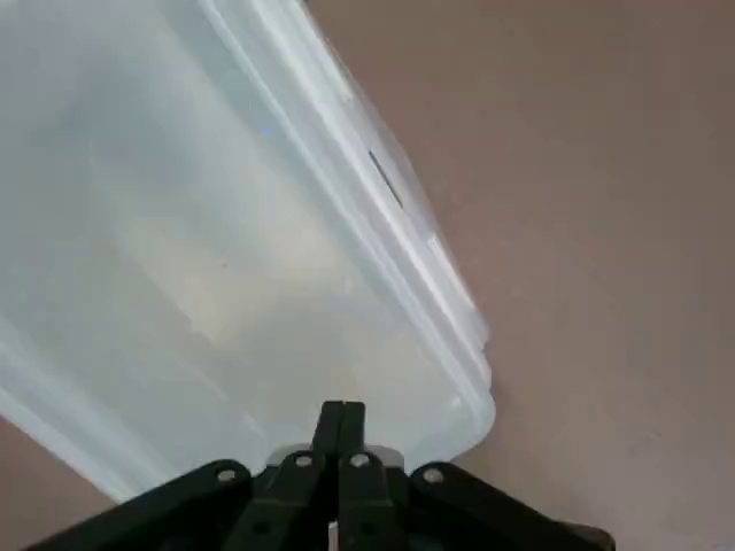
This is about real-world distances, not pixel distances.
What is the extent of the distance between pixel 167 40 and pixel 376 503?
0.767ft

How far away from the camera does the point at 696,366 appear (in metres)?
0.352

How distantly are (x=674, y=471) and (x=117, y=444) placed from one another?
1.497ft

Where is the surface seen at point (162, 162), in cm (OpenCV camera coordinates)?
(-11.2, -6.5, 24.0)

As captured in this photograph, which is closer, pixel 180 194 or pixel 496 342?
pixel 180 194

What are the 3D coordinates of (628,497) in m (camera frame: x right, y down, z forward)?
(0.236, 0.197, 0.402)

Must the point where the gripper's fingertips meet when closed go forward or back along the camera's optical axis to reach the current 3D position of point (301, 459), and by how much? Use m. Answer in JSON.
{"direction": "back", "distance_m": 0.046}

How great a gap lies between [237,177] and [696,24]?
0.276 m

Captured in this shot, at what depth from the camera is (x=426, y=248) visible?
0.168 metres

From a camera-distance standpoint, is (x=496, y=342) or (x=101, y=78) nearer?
(x=101, y=78)

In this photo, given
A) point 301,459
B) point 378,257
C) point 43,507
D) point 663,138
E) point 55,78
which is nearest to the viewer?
point 301,459

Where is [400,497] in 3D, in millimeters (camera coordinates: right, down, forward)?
(7, 50, 102)

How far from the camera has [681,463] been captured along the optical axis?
0.393m

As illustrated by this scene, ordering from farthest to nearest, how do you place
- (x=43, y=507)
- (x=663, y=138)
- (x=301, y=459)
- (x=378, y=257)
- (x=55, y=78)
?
(x=43, y=507) → (x=663, y=138) → (x=55, y=78) → (x=378, y=257) → (x=301, y=459)

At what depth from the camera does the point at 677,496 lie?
410 mm

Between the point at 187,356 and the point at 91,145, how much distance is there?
134mm

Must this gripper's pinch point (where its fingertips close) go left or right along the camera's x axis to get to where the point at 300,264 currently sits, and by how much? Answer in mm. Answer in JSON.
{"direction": "left", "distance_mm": 34}

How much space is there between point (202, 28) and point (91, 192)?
0.106 metres

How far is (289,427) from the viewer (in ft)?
1.017

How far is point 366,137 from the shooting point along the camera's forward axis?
0.151 m

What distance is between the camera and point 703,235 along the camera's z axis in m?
0.308

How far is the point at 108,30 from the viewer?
0.215 meters

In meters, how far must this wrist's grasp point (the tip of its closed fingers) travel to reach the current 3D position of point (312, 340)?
0.136

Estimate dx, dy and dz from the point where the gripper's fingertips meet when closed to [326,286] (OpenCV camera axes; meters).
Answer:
(-0.018, -0.048, 0.121)

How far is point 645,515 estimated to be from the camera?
414 mm

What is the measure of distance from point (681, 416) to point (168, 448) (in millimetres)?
406

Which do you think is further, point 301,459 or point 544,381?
point 544,381
